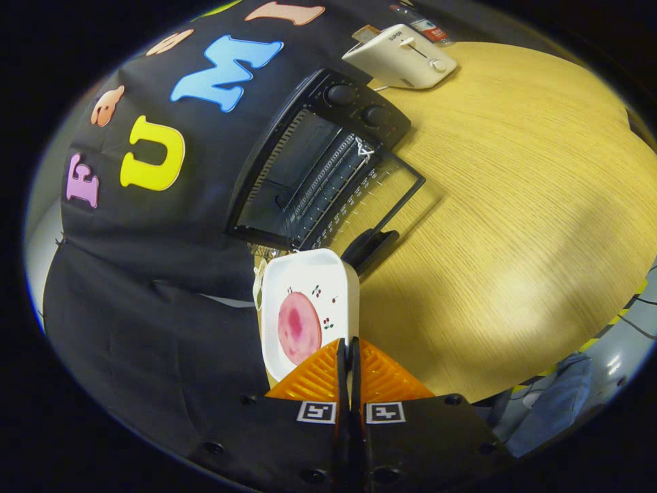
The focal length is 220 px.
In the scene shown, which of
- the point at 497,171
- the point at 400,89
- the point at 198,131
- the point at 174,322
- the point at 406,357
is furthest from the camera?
the point at 174,322

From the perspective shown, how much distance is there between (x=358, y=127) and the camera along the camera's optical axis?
27.0 centimetres

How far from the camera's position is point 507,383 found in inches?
4.39

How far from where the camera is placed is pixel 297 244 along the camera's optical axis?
0.416 m

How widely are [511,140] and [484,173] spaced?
0.208 feet

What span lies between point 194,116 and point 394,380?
871 millimetres

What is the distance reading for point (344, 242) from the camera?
36.5 centimetres

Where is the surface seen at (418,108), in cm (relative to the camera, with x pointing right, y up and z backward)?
(14.6, 28.0, -29.7)

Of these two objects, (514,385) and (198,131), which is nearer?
(514,385)

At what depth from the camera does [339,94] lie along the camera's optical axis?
0.216m

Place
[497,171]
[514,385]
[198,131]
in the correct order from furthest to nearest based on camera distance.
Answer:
[198,131]
[497,171]
[514,385]

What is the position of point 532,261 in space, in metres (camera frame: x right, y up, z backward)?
(0.169, -0.012, -0.130)

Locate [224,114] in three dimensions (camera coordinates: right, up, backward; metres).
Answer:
(-0.353, 0.493, -0.548)

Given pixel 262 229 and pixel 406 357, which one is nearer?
pixel 406 357

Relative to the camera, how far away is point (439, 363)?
0.180 m

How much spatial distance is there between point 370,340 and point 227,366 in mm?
732

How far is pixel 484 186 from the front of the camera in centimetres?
18.5

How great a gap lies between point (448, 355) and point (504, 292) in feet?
0.302

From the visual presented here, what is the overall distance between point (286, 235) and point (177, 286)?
82.1 cm

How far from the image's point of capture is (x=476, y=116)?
7.87 inches

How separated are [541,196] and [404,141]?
241 millimetres

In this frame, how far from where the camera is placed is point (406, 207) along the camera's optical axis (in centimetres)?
27.2

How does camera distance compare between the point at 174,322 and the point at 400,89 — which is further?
the point at 174,322
